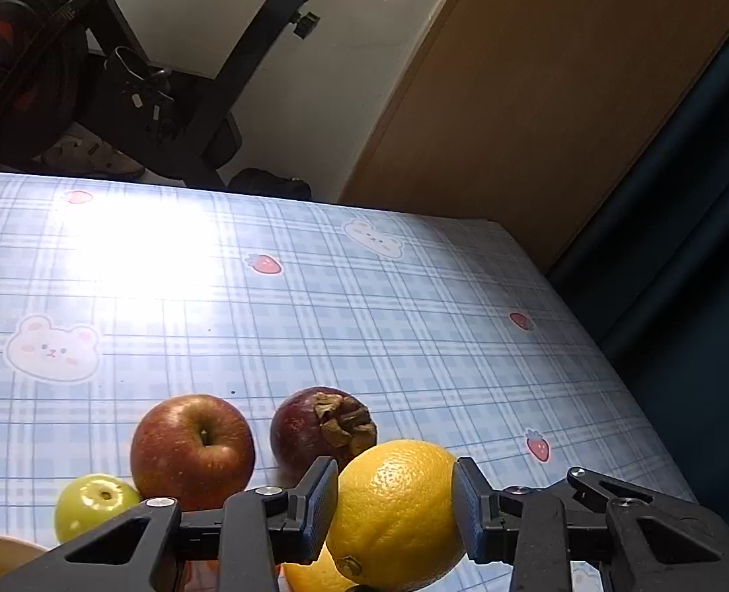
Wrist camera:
Question: i need the depth for the worktop at x=272, y=315
(Unit: cm) Reply in plain English.
Answer: Around 34.2 cm.

